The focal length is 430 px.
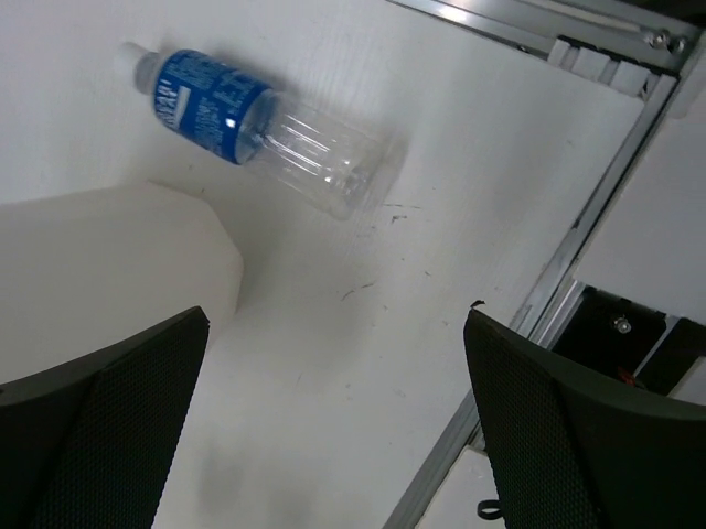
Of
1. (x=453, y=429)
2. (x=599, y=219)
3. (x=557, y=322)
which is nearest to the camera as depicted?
(x=599, y=219)

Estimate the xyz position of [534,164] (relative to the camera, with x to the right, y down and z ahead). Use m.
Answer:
(0.136, -0.080, 0.323)

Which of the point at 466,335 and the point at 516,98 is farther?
the point at 516,98

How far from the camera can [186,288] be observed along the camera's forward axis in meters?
0.31

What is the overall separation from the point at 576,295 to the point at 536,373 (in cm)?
30.2

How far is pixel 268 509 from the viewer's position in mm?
537

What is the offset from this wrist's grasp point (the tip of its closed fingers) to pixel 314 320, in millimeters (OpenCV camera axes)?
(-30, 30, 267)

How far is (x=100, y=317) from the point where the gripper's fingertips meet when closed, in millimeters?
150

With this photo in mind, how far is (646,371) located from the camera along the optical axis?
1.191ft

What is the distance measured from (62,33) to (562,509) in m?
0.47

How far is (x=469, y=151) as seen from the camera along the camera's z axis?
0.33 metres

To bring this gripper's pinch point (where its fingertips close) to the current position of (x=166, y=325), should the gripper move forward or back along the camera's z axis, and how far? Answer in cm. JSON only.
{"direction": "back", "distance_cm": 2.2}

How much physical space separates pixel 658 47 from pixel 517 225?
0.15m

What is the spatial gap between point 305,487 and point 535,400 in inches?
19.10

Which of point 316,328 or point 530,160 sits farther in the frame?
point 316,328

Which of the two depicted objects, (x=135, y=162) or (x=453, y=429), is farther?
(x=453, y=429)

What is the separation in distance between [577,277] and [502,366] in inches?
10.83

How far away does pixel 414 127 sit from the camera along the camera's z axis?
1.085 feet

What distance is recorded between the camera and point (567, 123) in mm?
307

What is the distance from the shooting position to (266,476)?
51.5 cm

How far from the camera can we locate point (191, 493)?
55.6 centimetres

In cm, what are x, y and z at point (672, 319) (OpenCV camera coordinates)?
(25.7, 3.8, 34.3)

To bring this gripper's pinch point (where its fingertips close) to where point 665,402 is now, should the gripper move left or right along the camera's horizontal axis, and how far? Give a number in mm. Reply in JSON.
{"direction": "right", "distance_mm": 59}

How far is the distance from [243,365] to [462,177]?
0.955ft

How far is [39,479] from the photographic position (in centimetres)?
7.3

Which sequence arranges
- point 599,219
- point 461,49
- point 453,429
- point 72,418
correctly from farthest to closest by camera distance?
point 453,429, point 599,219, point 461,49, point 72,418

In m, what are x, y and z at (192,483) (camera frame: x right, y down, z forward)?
(-0.206, 0.272, 0.548)
